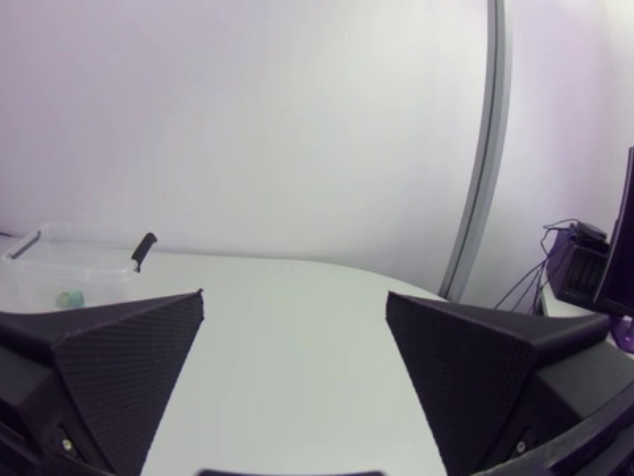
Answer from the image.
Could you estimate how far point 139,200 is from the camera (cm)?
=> 72.8 cm from the camera.
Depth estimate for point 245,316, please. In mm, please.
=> Close to 600 mm.
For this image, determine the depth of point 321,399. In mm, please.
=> 426 mm.
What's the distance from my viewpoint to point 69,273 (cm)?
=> Its depth is about 33.0 cm.
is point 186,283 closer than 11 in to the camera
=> No.
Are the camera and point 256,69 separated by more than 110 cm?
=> No.
